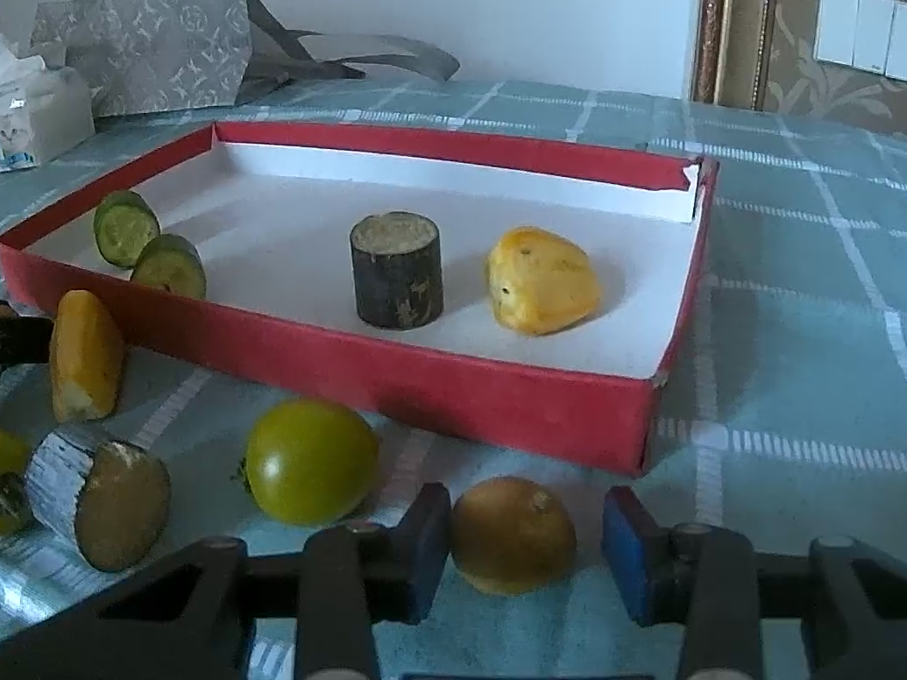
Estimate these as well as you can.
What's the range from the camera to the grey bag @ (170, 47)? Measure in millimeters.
510 millimeters
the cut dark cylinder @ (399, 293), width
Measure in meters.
0.034 meters
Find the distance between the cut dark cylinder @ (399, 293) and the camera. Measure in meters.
0.243 meters
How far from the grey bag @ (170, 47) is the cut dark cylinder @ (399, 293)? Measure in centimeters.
47.7 centimeters
